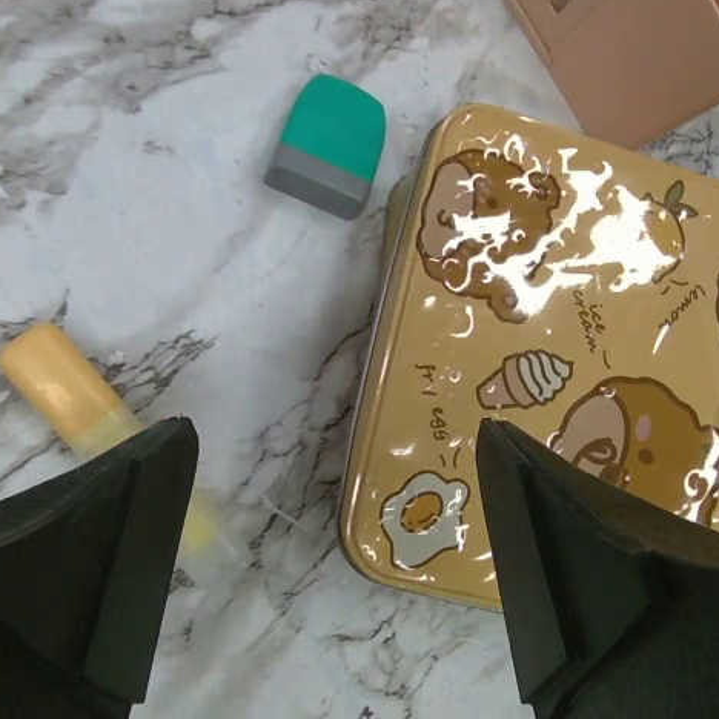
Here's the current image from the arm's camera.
[request] Quick one: is the green-and-grey eraser seen at x=326, y=143 under 0.92in wide?
[reply] No
[request] Order the green-and-grey eraser seen at x=326, y=143 and the yellow tube seen at x=57, y=381 by distance to the camera: which is closest?
[reply] The yellow tube
[request] What's the straight distance from the yellow tube seen at x=57, y=381 over to the green-and-grey eraser seen at x=326, y=143? Give it in inches.
[reply] ~5.5in
